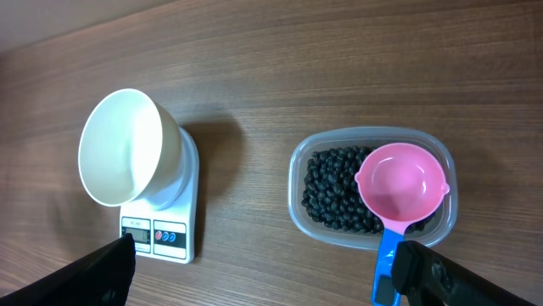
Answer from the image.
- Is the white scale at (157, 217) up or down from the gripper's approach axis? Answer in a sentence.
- You'd move down.
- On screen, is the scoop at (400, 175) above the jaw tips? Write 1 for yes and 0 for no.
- 1.
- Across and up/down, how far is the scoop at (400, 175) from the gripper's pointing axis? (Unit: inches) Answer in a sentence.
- You'd move 5.2 inches to the right and 2.5 inches down.
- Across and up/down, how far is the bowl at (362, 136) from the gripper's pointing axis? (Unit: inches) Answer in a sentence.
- The alignment correction needed for the bowl at (362, 136) in gripper coordinates is 3.8 inches to the right and 1.3 inches down.
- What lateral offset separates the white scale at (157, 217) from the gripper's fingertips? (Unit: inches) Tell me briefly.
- Maybe 7.1 inches to the left.
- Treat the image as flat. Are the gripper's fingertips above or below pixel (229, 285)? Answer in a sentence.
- The gripper's fingertips appear above pixel (229, 285) in the image.
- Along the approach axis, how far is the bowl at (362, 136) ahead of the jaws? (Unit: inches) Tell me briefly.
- Roughly 7.9 inches.
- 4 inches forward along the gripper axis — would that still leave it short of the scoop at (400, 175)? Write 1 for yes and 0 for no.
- 1
